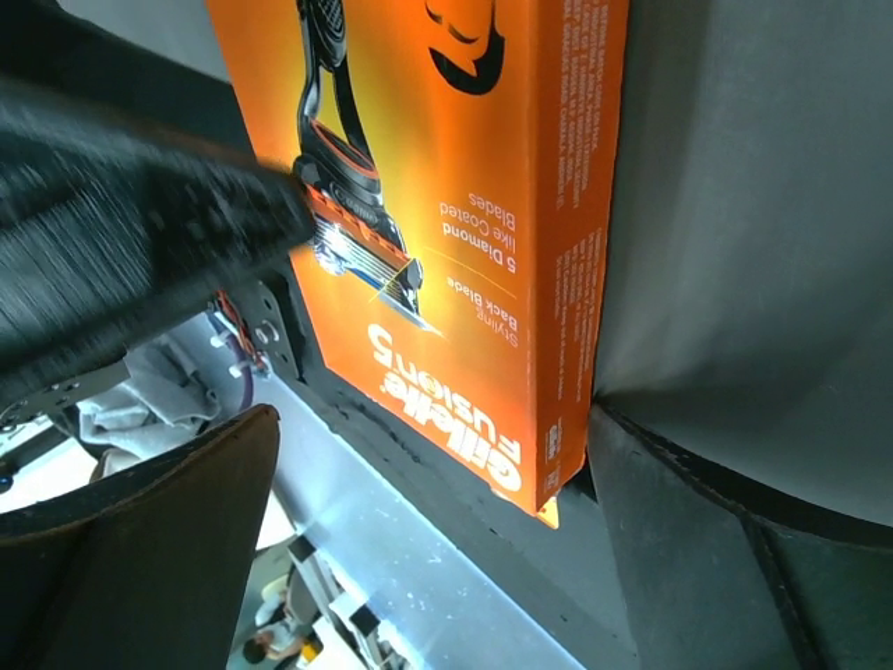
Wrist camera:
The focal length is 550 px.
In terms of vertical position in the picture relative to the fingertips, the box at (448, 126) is further up.
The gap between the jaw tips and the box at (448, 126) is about 8 centimeters.
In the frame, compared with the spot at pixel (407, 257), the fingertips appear lower.
